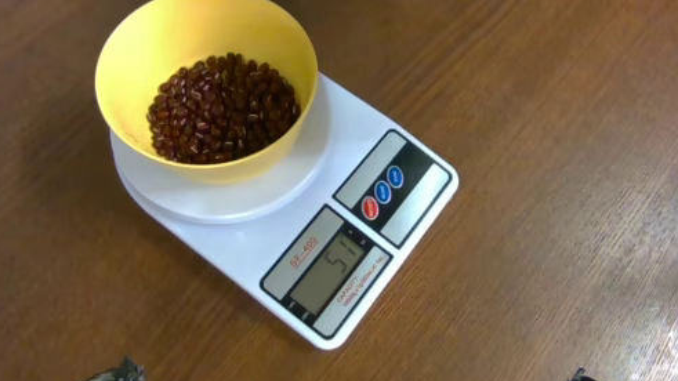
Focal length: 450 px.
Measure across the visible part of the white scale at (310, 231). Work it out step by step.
Real size ≈ 15.2 cm
Opposite edges: (210, 262), (342, 88)
Size in pixels = sqrt((342 - 210)^2 + (262 - 88)^2) = 218 px
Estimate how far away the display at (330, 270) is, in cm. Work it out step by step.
Real size ≈ 5.1 cm
Opposite edges: (302, 306), (352, 242)
Size in pixels = sqrt((352 - 302)^2 + (306 - 242)^2) = 81 px
Distance = focal length * real size / size in pixels = 450 * 5.1 / 81 = 28.3 cm
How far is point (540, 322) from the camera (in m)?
0.298
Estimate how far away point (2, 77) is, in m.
0.335
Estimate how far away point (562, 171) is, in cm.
33.7
